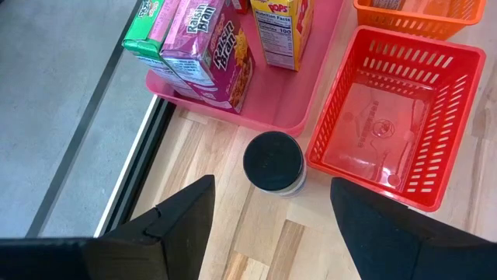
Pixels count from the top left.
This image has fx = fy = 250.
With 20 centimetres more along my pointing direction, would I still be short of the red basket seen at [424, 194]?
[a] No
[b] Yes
[a] No

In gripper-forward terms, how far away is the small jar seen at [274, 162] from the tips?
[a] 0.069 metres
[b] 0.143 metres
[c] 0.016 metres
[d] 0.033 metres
[a] 0.069 metres

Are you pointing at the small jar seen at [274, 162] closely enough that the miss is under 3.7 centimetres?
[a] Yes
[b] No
[a] Yes

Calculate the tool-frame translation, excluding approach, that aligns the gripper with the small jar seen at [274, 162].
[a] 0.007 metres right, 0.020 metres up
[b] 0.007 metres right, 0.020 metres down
[b] 0.007 metres right, 0.020 metres down

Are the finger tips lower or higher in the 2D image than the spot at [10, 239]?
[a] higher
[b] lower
[a] higher

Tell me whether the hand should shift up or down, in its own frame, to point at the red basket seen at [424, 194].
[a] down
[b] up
[a] down

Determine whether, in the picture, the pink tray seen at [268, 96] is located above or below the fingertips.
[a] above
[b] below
[a] above

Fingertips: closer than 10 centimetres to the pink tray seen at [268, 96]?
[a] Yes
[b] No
[b] No

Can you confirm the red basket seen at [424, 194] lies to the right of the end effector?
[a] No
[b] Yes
[b] Yes

